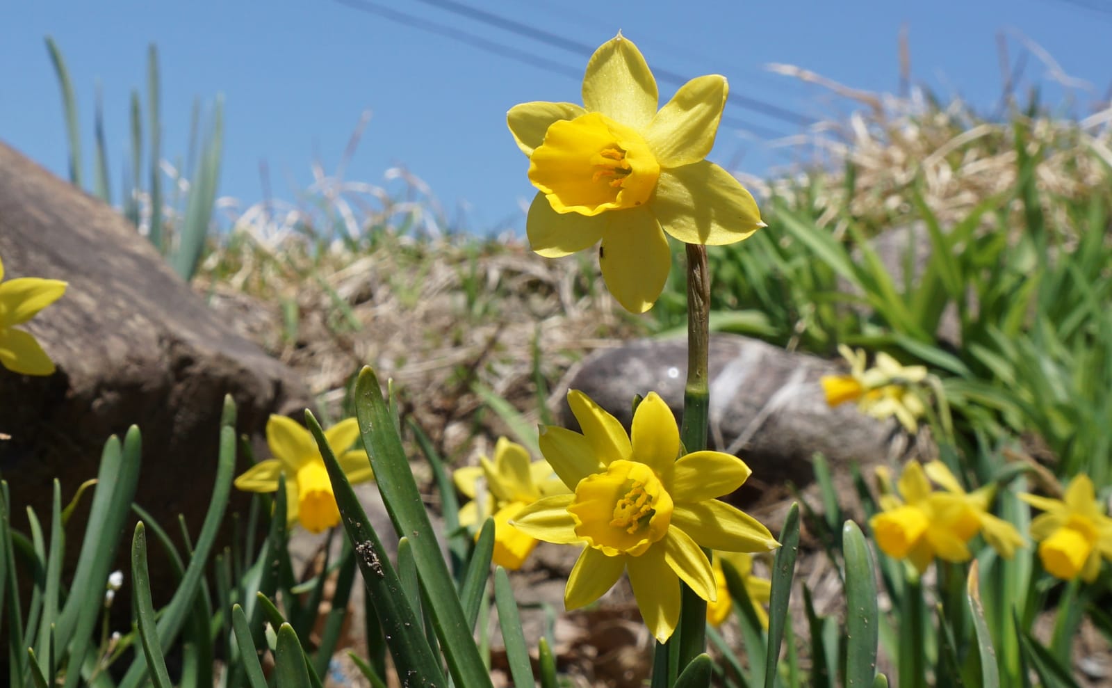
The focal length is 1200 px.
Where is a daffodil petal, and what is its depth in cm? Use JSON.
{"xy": [705, 205], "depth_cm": 29.3}
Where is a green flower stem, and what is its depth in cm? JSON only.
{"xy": [696, 431], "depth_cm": 30.2}
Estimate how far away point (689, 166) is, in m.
0.30
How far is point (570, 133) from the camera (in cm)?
30.0
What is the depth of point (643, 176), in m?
0.29
